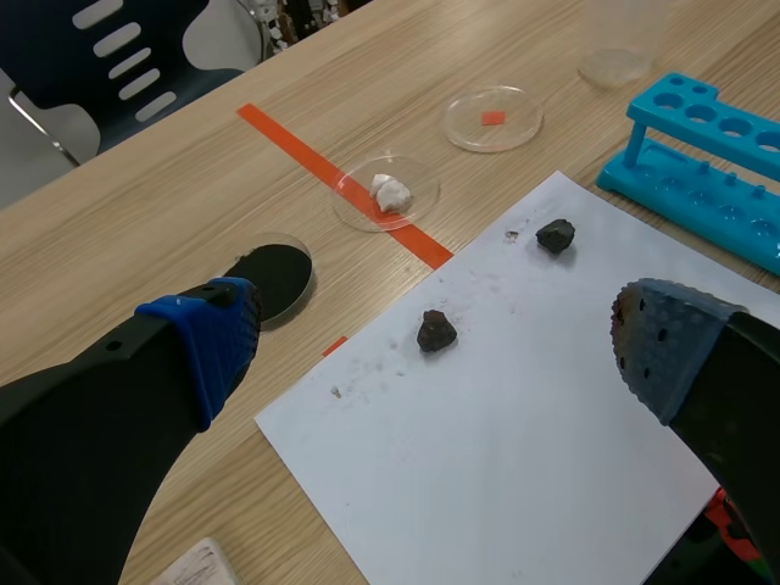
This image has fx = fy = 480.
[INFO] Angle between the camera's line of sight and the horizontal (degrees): 53
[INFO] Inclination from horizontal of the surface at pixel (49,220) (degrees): 0
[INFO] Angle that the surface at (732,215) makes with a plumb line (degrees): 84
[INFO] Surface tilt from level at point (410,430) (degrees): 1
